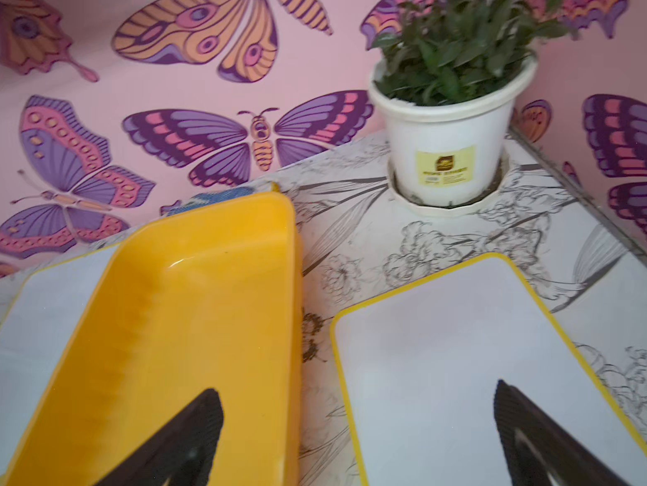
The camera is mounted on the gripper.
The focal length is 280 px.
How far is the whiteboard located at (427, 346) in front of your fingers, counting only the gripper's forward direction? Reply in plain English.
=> For the fingertips to be even with the whiteboard located at (427, 346), the arm must advance 0.147 m.
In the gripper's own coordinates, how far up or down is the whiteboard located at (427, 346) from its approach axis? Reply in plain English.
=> The gripper's vertical error to the whiteboard located at (427, 346), expressed in its own frame, is 0.122 m down.
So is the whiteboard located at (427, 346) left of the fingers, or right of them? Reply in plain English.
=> In the photo, the whiteboard located at (427, 346) is found to the right of the gripper.
